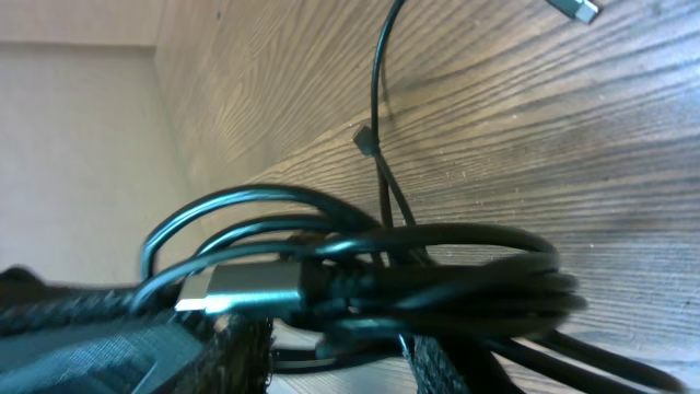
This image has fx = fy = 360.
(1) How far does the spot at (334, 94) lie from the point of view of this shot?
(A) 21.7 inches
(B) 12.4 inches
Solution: (B) 12.4 inches
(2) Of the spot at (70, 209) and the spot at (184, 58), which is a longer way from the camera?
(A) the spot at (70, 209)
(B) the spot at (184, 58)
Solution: (A) the spot at (70, 209)
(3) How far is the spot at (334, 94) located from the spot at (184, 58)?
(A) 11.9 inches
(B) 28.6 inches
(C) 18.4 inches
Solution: (C) 18.4 inches
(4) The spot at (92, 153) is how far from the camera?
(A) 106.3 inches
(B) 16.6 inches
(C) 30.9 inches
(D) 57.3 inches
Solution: (C) 30.9 inches
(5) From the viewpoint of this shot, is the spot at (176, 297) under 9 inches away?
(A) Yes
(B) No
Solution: (A) Yes
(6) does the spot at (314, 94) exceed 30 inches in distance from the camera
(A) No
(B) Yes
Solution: (A) No
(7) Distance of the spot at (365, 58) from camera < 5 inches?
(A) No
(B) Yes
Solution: (A) No
